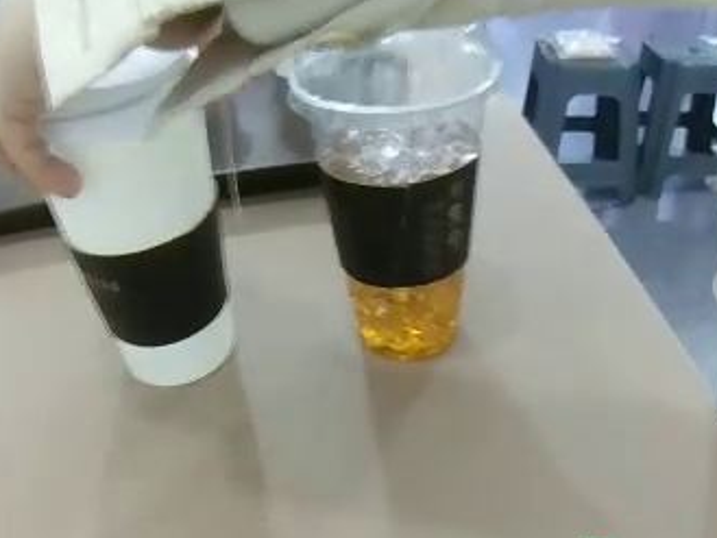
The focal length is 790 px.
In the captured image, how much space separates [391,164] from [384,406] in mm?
122

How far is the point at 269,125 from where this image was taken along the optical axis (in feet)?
2.110

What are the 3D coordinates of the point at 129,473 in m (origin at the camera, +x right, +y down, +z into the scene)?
(-0.109, 0.095, 0.355)

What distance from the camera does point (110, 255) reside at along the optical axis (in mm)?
346

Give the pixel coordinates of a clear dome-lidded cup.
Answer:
[402, 216]

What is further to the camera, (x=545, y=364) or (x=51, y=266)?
(x=51, y=266)

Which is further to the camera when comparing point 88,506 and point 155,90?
point 88,506

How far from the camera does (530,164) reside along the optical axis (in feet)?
1.871

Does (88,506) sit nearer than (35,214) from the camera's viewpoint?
Yes

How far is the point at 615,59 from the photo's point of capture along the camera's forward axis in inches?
77.45

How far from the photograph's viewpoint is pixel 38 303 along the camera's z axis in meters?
0.470

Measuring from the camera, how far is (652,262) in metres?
1.912

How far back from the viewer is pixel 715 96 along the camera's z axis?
2.162m

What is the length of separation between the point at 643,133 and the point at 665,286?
521 millimetres

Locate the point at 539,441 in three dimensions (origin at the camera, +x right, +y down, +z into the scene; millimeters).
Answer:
(84, 80, 354)

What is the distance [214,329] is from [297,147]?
0.811 ft

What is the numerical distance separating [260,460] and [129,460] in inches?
2.55

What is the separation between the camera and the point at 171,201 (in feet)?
1.099
